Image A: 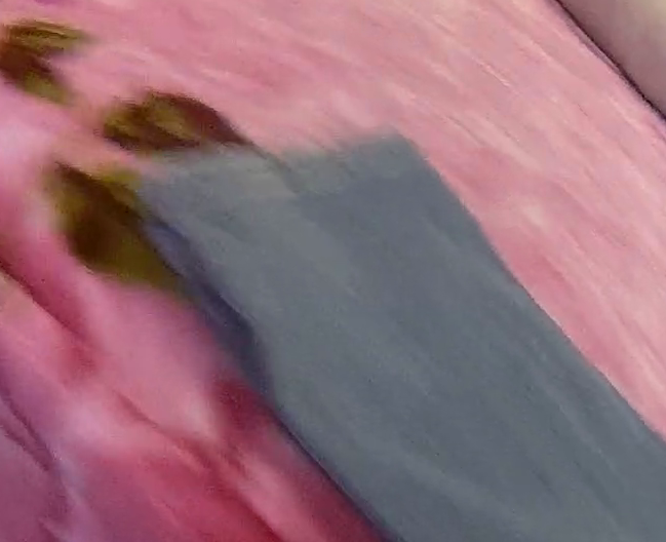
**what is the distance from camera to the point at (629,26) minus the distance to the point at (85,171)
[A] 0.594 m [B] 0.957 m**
[A] 0.594 m

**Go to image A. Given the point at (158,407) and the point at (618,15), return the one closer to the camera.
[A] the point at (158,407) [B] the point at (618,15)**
[A] the point at (158,407)

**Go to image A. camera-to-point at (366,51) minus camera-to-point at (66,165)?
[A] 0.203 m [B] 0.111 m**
[A] 0.203 m

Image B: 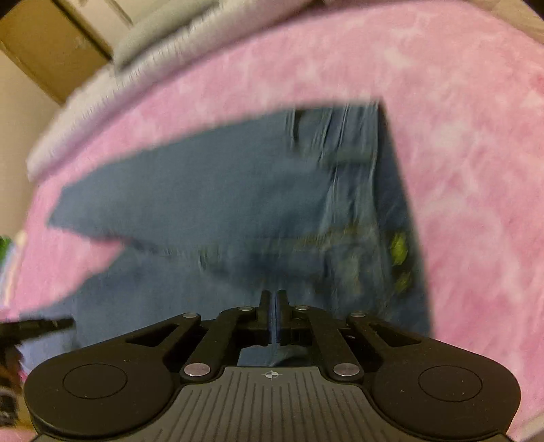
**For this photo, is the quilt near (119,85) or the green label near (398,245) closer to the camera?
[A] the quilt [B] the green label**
[B] the green label

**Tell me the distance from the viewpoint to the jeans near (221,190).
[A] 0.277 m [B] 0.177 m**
[A] 0.277 m

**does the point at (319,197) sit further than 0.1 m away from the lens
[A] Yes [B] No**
[A] Yes

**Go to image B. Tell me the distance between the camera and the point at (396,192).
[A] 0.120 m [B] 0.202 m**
[B] 0.202 m

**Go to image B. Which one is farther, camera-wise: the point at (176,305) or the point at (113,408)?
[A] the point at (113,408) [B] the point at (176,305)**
[B] the point at (176,305)

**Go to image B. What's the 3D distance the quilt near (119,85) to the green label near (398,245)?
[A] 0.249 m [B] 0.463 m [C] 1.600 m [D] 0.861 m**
[D] 0.861 m

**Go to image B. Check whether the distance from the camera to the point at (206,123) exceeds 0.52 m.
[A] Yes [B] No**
[B] No

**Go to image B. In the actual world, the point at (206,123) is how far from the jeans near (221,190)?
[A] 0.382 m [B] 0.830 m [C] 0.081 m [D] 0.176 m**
[D] 0.176 m

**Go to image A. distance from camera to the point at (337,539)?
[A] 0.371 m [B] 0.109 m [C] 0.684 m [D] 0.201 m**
[D] 0.201 m

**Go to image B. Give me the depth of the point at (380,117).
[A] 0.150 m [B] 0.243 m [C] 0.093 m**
[B] 0.243 m

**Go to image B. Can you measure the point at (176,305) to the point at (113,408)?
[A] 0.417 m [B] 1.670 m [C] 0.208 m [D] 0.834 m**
[C] 0.208 m

